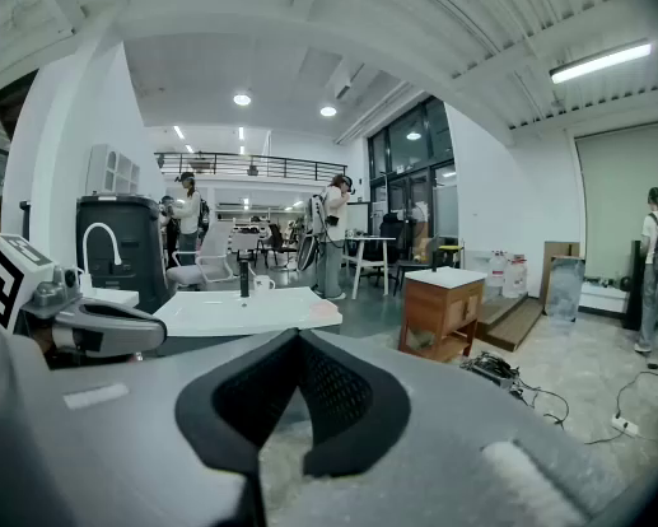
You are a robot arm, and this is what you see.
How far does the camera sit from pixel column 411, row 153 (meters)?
4.840
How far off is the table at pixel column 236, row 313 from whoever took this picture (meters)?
0.702
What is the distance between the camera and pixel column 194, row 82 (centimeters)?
325.8
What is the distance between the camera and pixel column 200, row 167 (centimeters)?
504.7
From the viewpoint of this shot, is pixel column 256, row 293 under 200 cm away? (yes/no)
Yes
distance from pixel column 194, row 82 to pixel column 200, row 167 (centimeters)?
277.7
